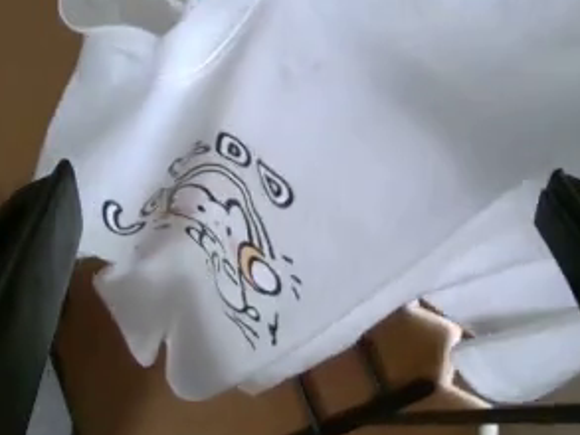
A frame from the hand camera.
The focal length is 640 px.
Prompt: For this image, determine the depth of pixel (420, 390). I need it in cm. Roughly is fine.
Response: That's 144 cm.

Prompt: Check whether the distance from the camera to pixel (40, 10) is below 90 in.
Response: Yes.

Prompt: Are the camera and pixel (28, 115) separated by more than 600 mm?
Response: Yes.

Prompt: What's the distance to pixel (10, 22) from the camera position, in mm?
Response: That's 1416 mm.

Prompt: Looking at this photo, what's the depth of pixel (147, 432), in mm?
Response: Maybe 1253 mm.

